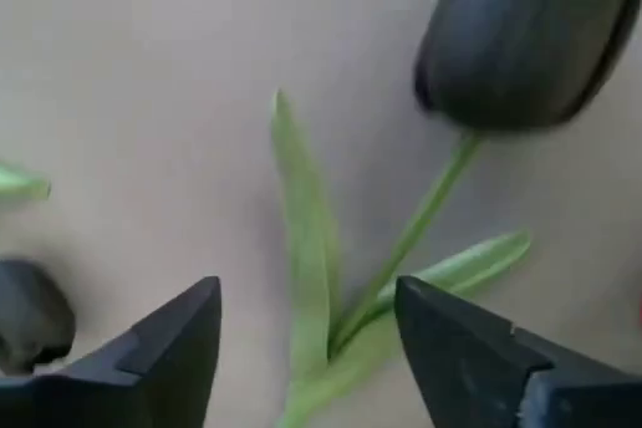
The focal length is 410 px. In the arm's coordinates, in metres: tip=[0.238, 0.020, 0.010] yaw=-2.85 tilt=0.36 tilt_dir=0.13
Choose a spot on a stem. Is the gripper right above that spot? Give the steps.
Stem: pixel (350, 325)
Spot straight below the gripper: (333, 268)
Offset right in the image ≈ 0.006 m
Offset up in the image ≈ -0.018 m
Image right, in the arm's axes = (cos(yaw), sin(yaw)) = (cos(-2.85), sin(-2.85)) = (-0.958, -0.287)
Image up, in the arm's axes = (-sin(yaw), cos(yaw)) = (0.287, -0.958)
Move = offset right · image right + offset up · image up = 0.006 · (-0.958, -0.287) + (-0.018) · (0.287, -0.958) = (-0.011, 0.016) m
Target = tip + move = (0.238, 0.020) + (-0.011, 0.016) = (0.227, 0.036) m
Distance to move = √((-0.011)² + 0.016²) = 0.019 m
Lined up (within 0.02 m)? 0.019 < 0.02, so yes
